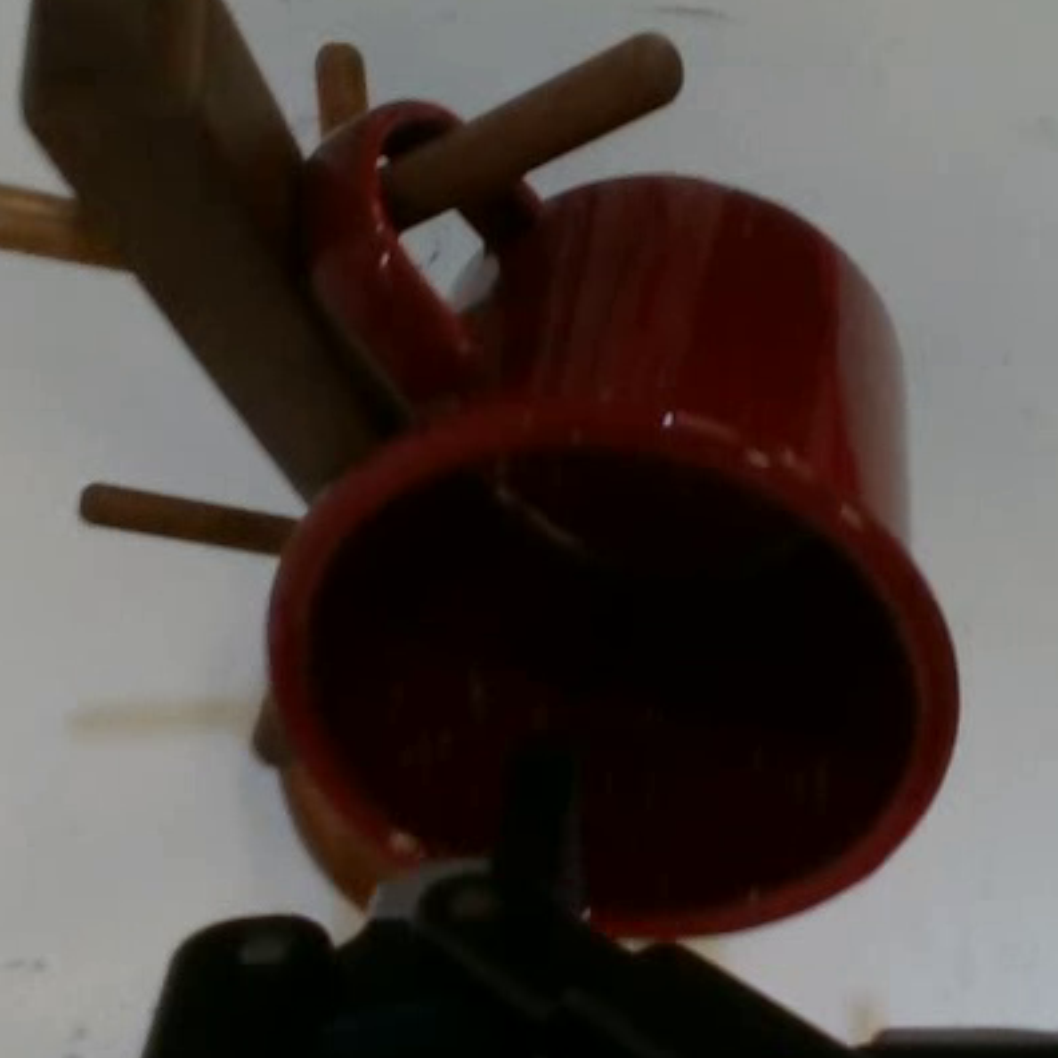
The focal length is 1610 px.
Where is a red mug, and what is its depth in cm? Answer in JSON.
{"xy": [623, 549], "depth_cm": 33.9}
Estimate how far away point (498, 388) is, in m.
0.23
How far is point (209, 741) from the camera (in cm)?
49.1
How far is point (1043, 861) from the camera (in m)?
0.45
